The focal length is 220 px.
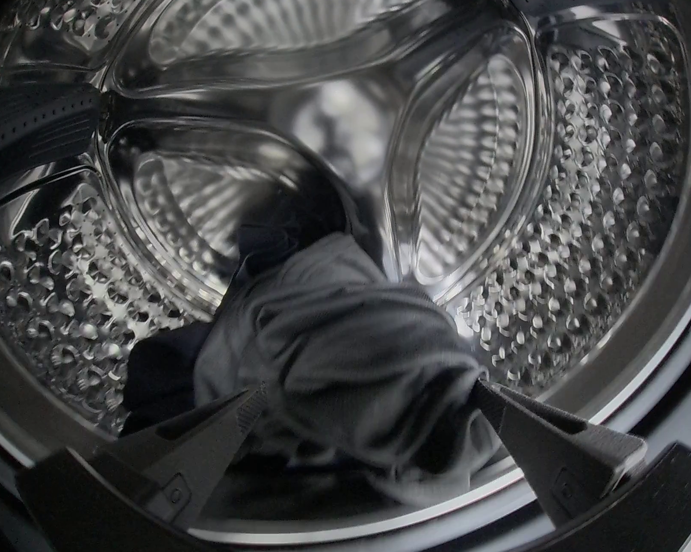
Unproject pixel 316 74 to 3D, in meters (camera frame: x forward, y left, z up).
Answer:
(0.134, 0.026, 0.156)

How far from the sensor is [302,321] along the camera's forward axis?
122mm

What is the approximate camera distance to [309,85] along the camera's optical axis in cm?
13.8

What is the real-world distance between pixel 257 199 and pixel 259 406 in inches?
7.26

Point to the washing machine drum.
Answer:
(606, 204)

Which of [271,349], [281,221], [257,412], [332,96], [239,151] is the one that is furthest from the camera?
[281,221]

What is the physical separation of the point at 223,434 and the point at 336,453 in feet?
0.169

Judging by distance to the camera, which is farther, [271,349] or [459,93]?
[459,93]

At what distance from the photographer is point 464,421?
3.09 inches

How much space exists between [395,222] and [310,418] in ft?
0.593

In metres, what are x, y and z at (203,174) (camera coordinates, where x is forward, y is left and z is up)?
(0.189, 0.142, 0.099)

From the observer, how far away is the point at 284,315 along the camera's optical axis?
12.7cm

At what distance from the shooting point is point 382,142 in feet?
0.551

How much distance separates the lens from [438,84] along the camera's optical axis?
0.145m

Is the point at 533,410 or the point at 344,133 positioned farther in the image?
the point at 344,133

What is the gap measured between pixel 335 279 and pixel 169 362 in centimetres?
16.2

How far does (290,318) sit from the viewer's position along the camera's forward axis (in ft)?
0.412

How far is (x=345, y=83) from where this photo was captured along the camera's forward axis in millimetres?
139

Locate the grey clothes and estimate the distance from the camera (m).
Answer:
(357, 349), 0.105 m
